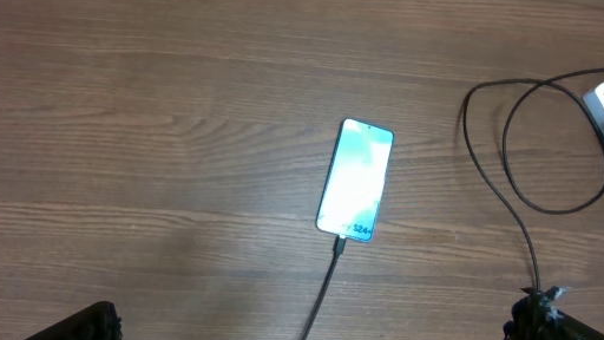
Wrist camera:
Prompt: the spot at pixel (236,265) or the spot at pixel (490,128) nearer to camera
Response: the spot at pixel (236,265)

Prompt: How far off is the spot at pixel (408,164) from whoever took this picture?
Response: approximately 53.8 cm

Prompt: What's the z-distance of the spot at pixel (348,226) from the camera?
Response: approximately 49.8 cm

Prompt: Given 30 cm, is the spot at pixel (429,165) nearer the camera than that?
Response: no

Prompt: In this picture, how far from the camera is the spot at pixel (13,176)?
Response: approximately 46.2 cm

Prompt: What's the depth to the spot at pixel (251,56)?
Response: approximately 54.0 cm

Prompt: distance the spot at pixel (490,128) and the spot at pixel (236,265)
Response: approximately 41.5 cm

